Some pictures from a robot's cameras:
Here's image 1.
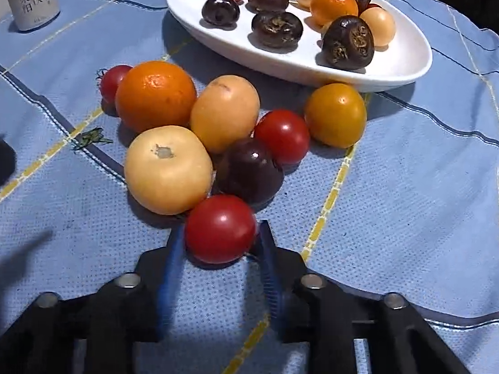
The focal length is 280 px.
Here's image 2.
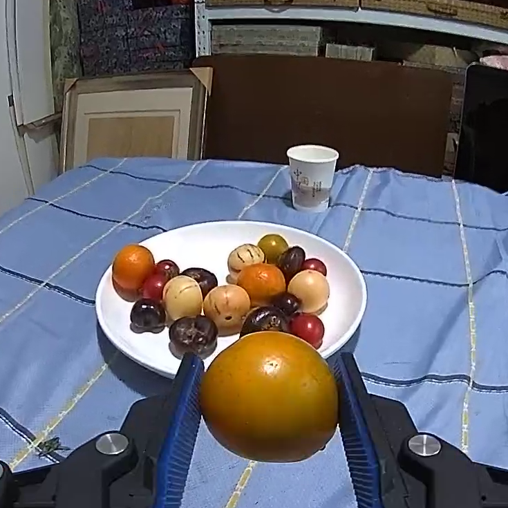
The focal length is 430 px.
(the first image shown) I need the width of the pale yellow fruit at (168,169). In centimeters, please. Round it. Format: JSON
{"estimate_cm": 4}
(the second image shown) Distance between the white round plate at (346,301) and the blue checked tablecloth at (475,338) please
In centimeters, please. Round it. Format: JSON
{"estimate_cm": 13}
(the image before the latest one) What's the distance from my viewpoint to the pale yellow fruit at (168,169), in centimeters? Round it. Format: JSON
{"estimate_cm": 12}
